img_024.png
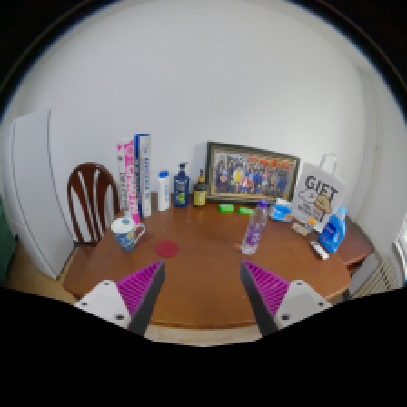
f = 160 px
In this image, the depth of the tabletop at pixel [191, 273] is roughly 19.7 inches.
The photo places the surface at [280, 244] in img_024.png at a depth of 26.1 inches.
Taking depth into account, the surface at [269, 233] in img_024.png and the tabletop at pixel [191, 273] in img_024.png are 17.4 inches apart.
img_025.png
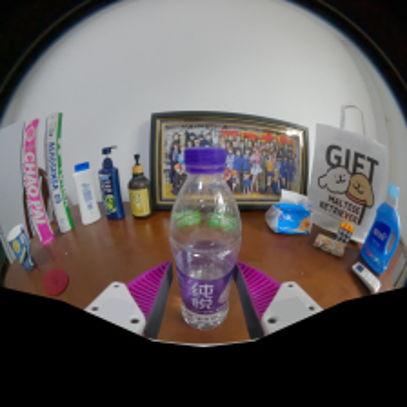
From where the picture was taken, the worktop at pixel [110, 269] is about 10.5 inches away.
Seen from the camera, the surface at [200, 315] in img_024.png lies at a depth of 14.4 inches.
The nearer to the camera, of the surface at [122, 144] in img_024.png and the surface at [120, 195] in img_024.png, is the surface at [122, 144] in img_024.png.
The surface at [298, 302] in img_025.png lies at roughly 2.7 inches from the camera.
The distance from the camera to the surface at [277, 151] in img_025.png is 20.9 inches.
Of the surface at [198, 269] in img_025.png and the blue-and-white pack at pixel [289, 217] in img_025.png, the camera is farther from the blue-and-white pack at pixel [289, 217] in img_025.png.
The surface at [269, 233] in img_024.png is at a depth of 28.7 inches.
